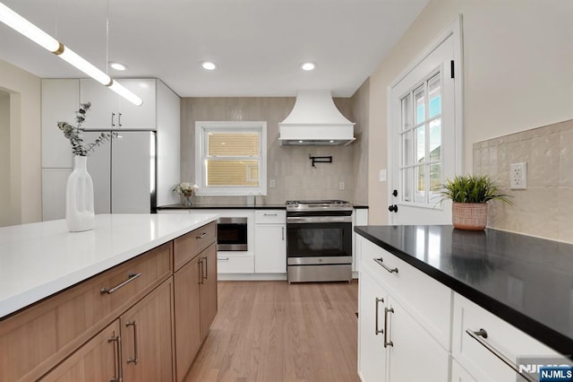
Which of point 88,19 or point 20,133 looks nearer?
point 88,19

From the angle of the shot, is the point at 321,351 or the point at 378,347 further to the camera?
the point at 321,351

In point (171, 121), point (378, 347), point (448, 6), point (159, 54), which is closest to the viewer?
point (378, 347)

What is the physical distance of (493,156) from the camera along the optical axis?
1.31 m

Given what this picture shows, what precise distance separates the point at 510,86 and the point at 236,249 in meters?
2.90

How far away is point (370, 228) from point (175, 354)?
1.20m

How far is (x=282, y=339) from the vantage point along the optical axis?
6.45 ft

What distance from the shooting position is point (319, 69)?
9.56 feet

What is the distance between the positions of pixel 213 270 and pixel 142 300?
40.7 inches

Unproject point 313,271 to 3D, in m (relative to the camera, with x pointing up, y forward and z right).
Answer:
(-0.96, 3.14, 0.33)

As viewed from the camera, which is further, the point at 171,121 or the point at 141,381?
the point at 171,121

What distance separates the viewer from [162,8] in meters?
1.94

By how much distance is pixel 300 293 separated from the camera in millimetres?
2854

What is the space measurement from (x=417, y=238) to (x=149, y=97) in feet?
10.6

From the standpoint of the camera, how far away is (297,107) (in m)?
3.42

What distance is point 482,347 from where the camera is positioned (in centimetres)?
58

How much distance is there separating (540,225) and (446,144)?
2.44 feet

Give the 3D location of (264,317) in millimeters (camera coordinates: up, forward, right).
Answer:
(-1111, 2291, -192)

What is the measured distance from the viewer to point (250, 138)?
3928mm

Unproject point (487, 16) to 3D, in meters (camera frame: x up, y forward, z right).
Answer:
(0.89, 1.33, 1.02)

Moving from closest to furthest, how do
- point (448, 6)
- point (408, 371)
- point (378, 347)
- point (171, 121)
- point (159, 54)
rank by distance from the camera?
point (408, 371) < point (378, 347) < point (448, 6) < point (159, 54) < point (171, 121)

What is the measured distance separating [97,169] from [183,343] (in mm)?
2608

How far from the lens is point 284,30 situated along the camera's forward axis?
7.27 feet
